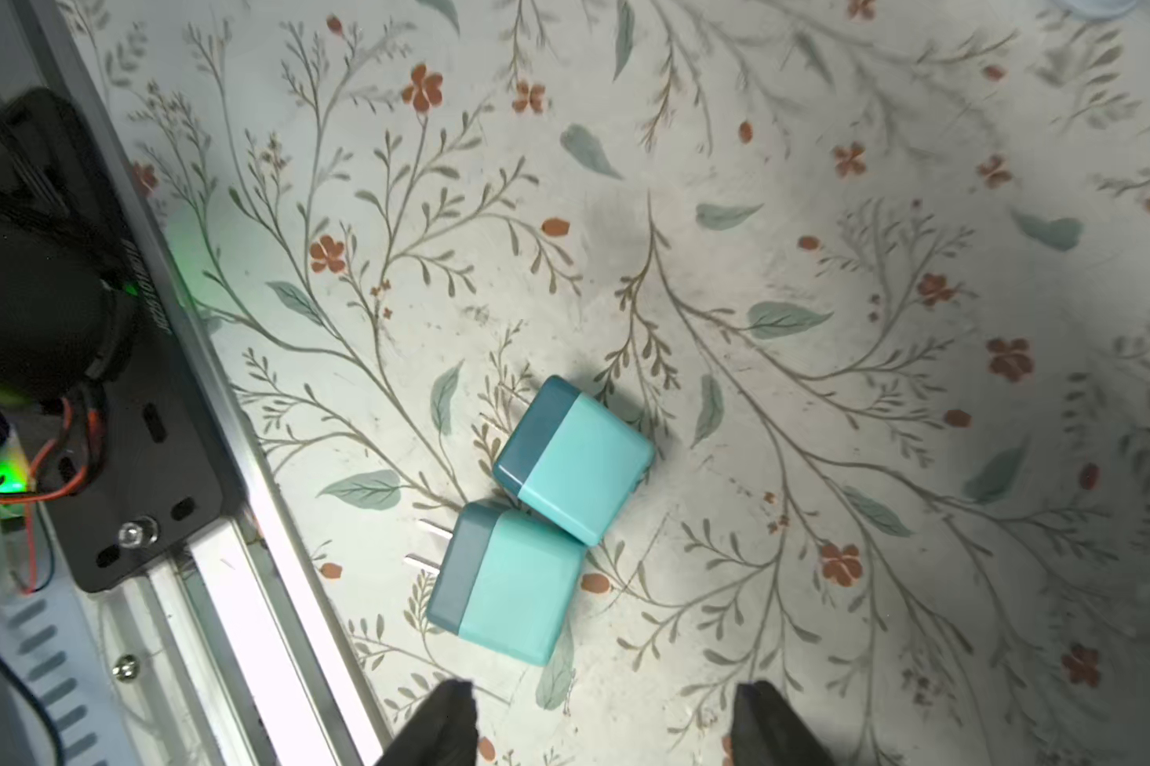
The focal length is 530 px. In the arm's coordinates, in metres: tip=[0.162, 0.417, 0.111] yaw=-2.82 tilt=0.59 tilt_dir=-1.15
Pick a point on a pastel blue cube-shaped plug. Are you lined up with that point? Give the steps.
Pastel blue cube-shaped plug: pixel (573, 460)
Where the gripper would land: (636, 590)
Gap right in the image: about -0.021 m
Gap up in the image: about 0.044 m
Image right, in the arm's axes = (cos(yaw), sin(yaw)) = (cos(-2.82), sin(-2.82)) = (-0.949, -0.316)
Image up, in the arm's axes = (-sin(yaw), cos(yaw)) = (0.316, -0.949)
Move = gap right * image right + gap up * image up = -0.021 * (-0.949, -0.316) + 0.044 * (0.316, -0.949) = (0.034, -0.035) m
New position = tip + move = (0.162, 0.417) + (0.034, -0.035) = (0.196, 0.382) m
Distance to move = sqrt(0.034^2 + (-0.035)^2) = 0.049 m
Lined up (within 0.02 m)? 0.049 >= 0.02, so no
